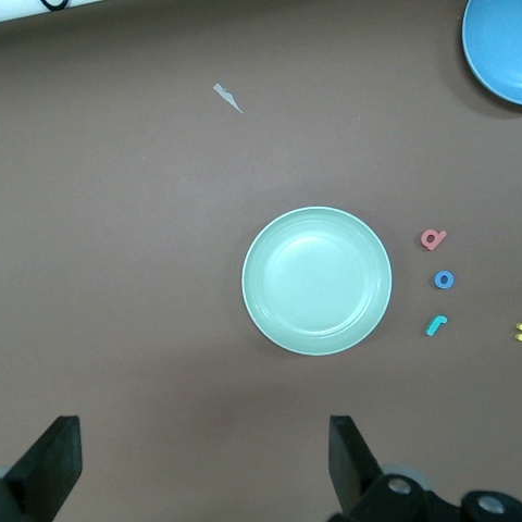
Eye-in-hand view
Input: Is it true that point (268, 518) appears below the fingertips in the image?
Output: Yes.
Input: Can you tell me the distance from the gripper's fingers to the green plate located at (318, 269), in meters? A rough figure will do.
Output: Close to 0.43 m.
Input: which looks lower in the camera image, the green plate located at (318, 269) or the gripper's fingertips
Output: The gripper's fingertips are lower in the camera image.
